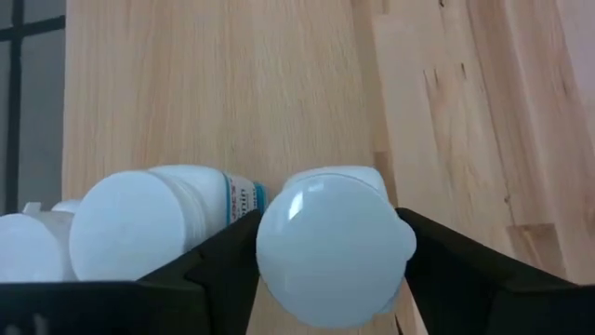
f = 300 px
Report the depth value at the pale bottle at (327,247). 7.8 cm.
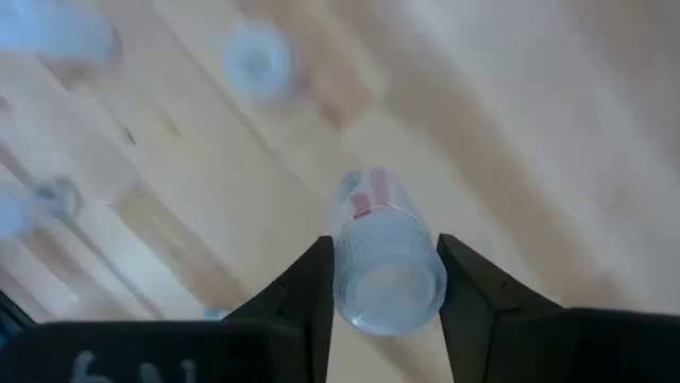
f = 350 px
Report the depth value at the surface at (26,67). 24.4 cm.
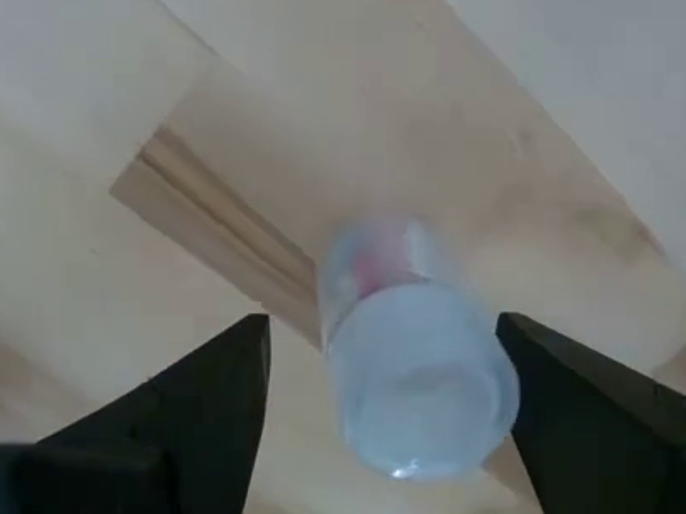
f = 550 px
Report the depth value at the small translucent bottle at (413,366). 8.0 cm.
